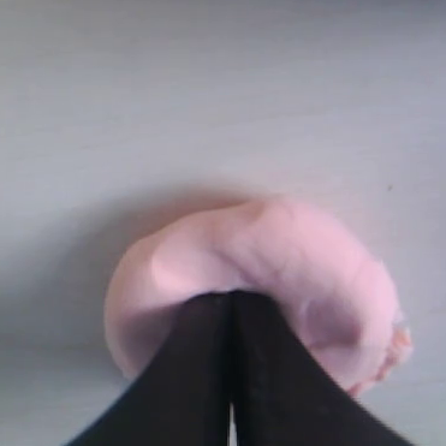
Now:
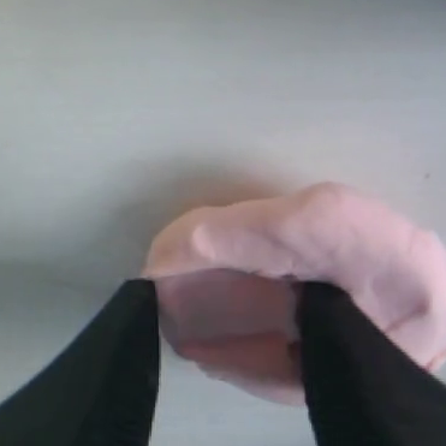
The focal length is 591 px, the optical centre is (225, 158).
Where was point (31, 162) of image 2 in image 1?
out of view
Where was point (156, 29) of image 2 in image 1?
[17, 38]
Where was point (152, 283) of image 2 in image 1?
on the gripper
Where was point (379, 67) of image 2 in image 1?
[312, 52]
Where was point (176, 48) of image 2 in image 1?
[47, 60]
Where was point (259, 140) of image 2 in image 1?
[175, 161]
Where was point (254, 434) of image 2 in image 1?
out of view
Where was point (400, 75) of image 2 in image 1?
[340, 58]
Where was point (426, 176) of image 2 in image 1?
[389, 179]
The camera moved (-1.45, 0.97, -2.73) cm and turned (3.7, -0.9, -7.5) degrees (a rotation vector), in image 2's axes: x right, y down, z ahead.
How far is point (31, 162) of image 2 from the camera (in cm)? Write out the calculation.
Same point in image 1: out of view, so can't triangulate
Estimated depth: about 13.4 cm
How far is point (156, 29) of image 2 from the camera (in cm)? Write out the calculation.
Same point in image 1: (17, 38)
Lens distortion: small
Corrected for the turn = (17, 38) rotated by (-3.7, 0.9, 7.5) degrees = (44, 53)
Disparity in x = 44 - 156 = -112 px
Pixels from centre = 44 - 225 = -181 px
Depth = (focal length * move right - pixels from centre * move ahead) / disparity = (591 * (-1.45) - (-181) * (-2.73)) / (-112) = (-856.95 - 494.13) / (-112) = -1351.08 / (-112) = 12.1 cm
